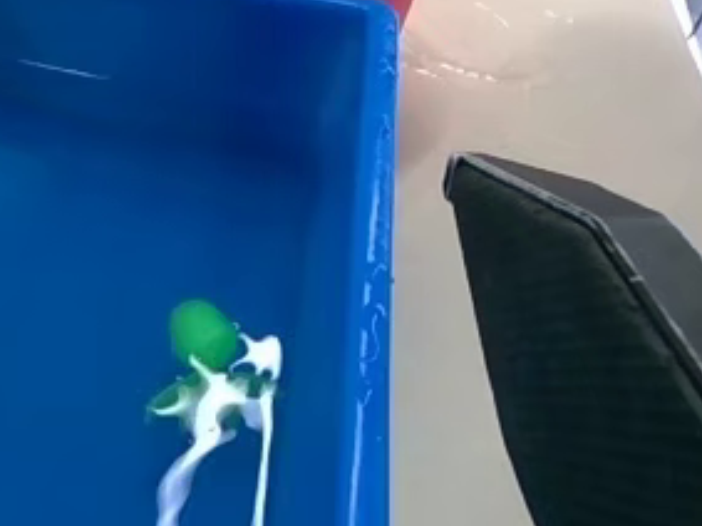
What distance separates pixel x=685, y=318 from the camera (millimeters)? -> 71 millimeters from the camera.
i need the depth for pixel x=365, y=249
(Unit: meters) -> 0.226 meters from the camera.
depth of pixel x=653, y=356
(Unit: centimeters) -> Somewhere near 7.0 centimeters.
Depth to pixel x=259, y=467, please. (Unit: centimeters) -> About 24.6 centimeters from the camera.
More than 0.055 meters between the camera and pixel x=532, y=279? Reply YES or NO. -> YES
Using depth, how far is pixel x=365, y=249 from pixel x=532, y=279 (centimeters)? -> Roughly 14.1 centimeters in a straight line.
